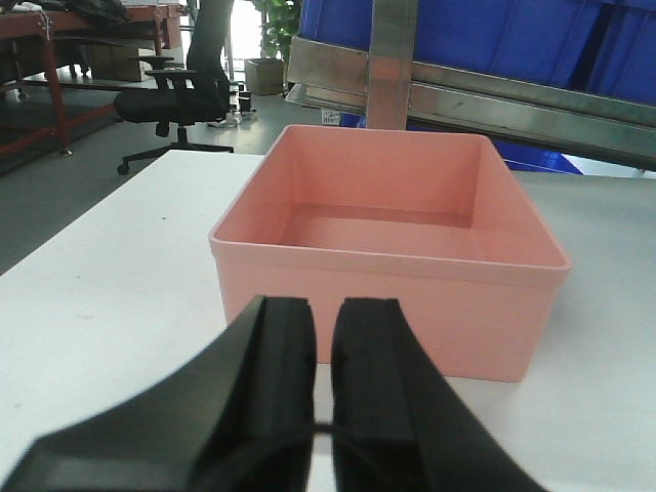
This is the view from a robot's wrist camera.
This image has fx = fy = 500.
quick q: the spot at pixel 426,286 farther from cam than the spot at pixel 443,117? No.
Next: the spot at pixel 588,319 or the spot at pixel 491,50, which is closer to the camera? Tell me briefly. The spot at pixel 588,319 sits closer.
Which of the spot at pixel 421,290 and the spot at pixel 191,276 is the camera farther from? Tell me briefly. The spot at pixel 191,276 is further.
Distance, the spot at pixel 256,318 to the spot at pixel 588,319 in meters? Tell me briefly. Just about 0.419 m.
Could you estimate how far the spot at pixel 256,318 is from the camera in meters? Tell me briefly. That's 0.101 m.
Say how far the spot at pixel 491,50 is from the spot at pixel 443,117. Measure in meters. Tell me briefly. Straight line: 0.119 m.
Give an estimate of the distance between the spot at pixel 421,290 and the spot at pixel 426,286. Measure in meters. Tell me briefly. About 0.005 m, straight-line.
